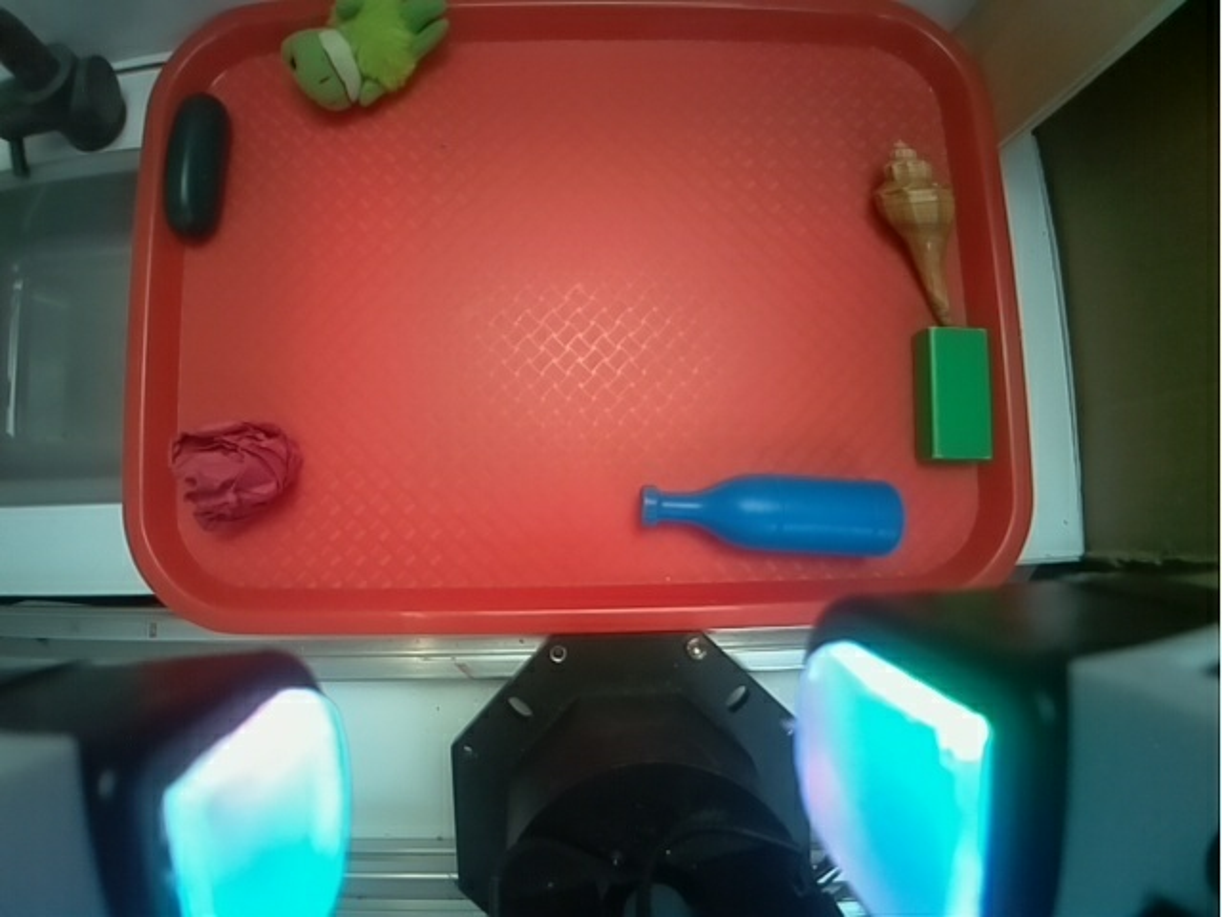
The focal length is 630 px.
If you removed whichever of the blue bottle at pixel (774, 514) or the green plush toy is further left in the image, which would remain? The blue bottle
To push the green plush toy away from the seashell, which side of the green plush toy does my hand go on, left or right, from the camera's view? Right
Taking x to grow rightward, would the offset dx = x_object - x_centre for the green block at pixel (951, 394) be negative or positive? Positive
If a level laser beam moves downward across the image from its top, which of the blue bottle at pixel (774, 514) or the green plush toy does it cross first? The green plush toy
